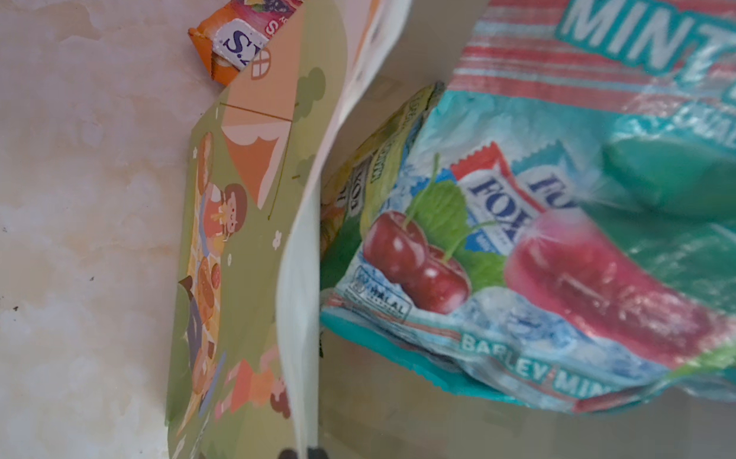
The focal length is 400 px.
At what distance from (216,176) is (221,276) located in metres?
0.056

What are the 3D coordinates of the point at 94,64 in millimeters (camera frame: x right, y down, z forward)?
(-196, -112, 260)

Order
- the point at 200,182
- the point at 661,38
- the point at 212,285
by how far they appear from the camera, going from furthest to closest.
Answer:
the point at 200,182 > the point at 212,285 > the point at 661,38

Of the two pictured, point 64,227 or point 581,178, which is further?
point 64,227

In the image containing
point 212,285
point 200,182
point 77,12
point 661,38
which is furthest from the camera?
point 77,12

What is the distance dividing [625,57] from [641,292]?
4.8 cm

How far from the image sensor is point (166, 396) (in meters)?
0.258

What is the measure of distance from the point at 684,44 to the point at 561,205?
34 mm

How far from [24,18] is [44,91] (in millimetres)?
49

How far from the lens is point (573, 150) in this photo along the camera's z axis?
0.096 m

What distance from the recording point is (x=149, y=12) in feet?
0.937

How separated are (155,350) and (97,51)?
206 millimetres

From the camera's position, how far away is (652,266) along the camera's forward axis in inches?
3.87

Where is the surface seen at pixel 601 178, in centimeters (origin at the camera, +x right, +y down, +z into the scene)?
(4.9, -1.0, 9.6)

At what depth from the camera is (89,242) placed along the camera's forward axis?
0.800 feet

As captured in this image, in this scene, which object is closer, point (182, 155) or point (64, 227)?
point (64, 227)

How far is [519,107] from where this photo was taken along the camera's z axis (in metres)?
0.099

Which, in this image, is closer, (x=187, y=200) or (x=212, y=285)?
(x=212, y=285)

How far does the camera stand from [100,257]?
247 mm

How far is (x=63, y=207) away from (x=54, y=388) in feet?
0.366

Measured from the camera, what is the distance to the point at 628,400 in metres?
0.121

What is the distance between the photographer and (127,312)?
0.252 m

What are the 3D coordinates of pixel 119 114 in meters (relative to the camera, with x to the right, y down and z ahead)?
(-0.180, -0.079, 0.265)
